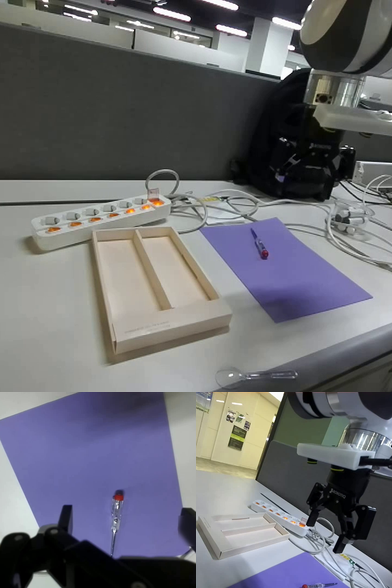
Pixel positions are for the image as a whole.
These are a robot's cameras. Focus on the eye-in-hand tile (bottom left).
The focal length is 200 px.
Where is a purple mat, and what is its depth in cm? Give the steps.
Position in the image: (89, 460)
Opposite edges: (23, 491), (175, 466)
Size in the image = sqrt((175 - 23)**2 + (491 - 466)**2) = 154 px
Actual size ~ 26.2 cm
Depth = focal length * actual size / size in the image = 200 * 26.2 / 154 = 34.0 cm
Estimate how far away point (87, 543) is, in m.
0.097
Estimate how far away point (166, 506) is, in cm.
35.4
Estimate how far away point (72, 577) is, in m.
0.098
